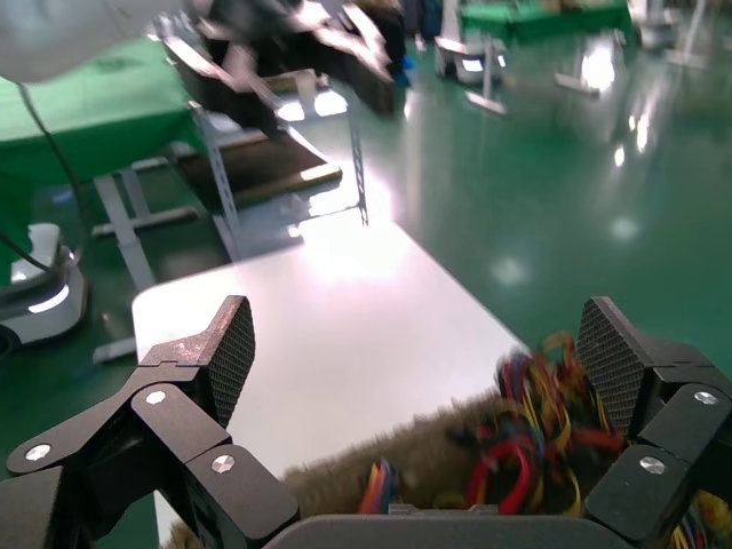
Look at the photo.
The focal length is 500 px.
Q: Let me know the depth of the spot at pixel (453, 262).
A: approximately 2262 mm
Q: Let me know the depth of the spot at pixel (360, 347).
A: approximately 851 mm
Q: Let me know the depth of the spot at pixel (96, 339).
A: approximately 1882 mm
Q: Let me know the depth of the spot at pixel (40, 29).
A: approximately 473 mm
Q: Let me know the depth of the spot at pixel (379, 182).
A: approximately 2994 mm
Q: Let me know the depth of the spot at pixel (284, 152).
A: approximately 2035 mm
